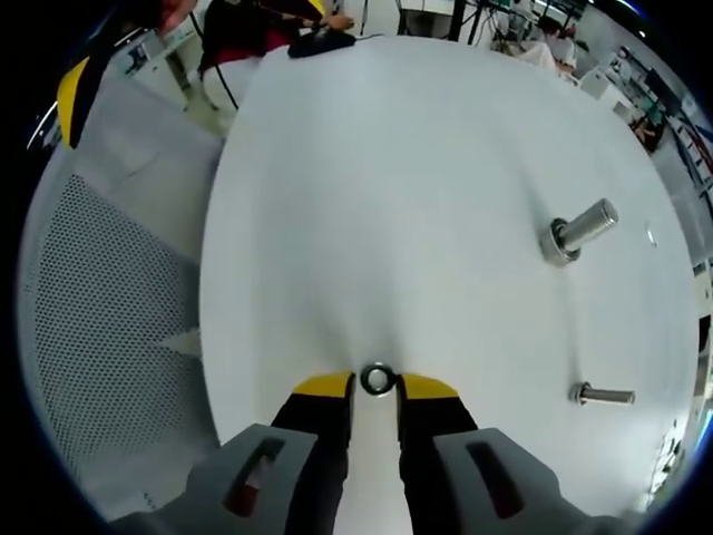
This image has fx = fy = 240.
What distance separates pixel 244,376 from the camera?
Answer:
About 11.9cm.
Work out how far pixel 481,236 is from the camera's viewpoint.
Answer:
About 14.2cm.
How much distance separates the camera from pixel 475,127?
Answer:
About 17.7cm.
